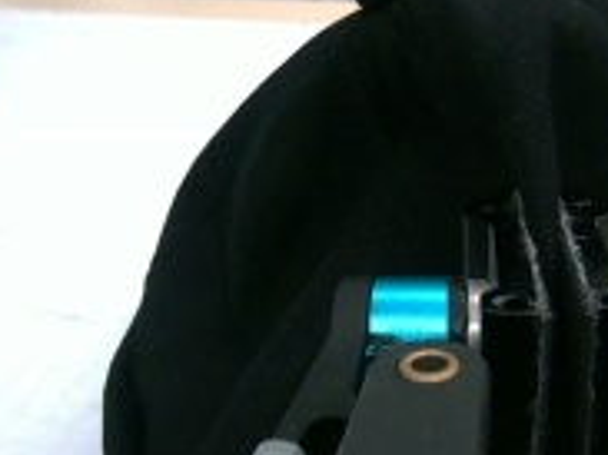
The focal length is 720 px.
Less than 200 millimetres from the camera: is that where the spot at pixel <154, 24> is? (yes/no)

no

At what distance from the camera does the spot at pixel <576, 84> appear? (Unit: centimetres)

~11.8 centimetres

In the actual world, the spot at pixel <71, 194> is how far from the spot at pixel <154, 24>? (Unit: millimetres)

~190 millimetres

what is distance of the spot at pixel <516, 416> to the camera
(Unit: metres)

~0.084 metres

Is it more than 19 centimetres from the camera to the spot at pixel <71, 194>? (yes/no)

yes

